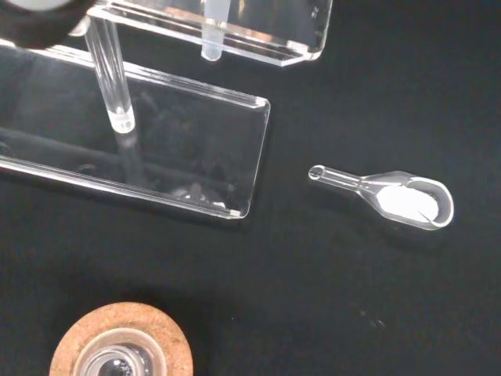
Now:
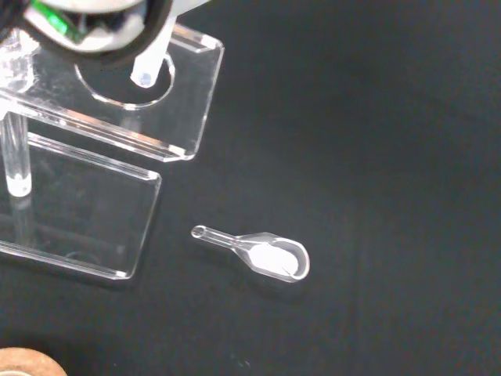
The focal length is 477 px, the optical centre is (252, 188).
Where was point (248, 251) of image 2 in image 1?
[376, 193]
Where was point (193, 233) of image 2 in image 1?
[311, 174]
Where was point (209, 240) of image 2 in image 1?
[329, 181]
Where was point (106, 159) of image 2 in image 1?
[210, 87]
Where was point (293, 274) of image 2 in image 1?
[433, 220]
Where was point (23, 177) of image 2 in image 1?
[125, 110]
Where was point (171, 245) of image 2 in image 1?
[286, 185]
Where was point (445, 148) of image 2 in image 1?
out of view
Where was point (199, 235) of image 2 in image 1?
[317, 176]
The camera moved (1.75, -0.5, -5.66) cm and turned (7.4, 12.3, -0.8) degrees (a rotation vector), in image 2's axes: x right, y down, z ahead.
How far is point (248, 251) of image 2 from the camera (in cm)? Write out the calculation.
Same point in image 1: (376, 193)
Lens distortion: small
Corrected for the turn = (376, 193) rotated by (-7.4, -12.3, 0.8) degrees = (271, 255)
Parallax in x = 271 - 248 = 23 px
Pixels from centre = 271 - 252 = 19 px
Depth = (focal length * move right - pixels from centre * move ahead) / parallax = (477 * 1.75 - 19 * (-5.66)) / 23 = (834.75 - (-107.54)) / 23 = 942.29 / 23 = 41.0 cm
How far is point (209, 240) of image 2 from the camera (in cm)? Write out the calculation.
Same point in image 1: (329, 181)
Lens distortion: small
Corrected for the turn = (329, 181) rotated by (-7.4, -12.3, 0.8) degrees = (226, 243)
Parallax in x = 226 - 209 = 17 px
Pixels from centre = 226 - 252 = -26 px
Depth = (focal length * move right - pixels from centre * move ahead) / parallax = (477 * 1.75 - (-26) * (-5.66)) / 17 = (834.75 - 147.16) / 17 = 687.59 / 17 = 40.4 cm
